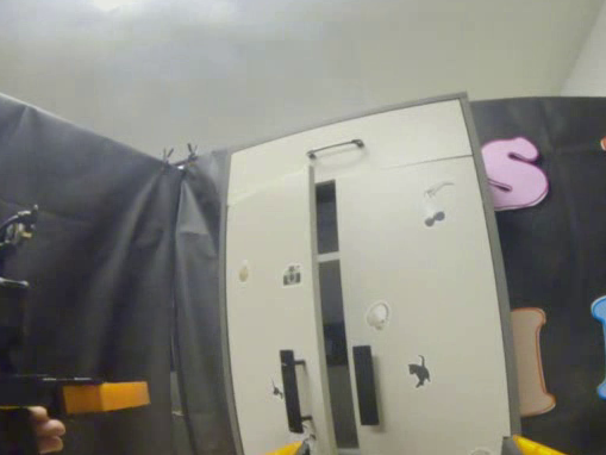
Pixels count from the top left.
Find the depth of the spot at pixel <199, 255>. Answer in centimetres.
Depth: 126.5cm.
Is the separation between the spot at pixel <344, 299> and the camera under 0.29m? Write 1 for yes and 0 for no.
0
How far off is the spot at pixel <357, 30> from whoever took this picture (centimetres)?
It's roughly 209.2cm from the lens.
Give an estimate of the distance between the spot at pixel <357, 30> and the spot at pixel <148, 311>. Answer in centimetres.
The distance is about 208.2cm.
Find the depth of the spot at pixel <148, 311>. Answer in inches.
It's 44.7in away.
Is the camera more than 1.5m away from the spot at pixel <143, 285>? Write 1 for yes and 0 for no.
0
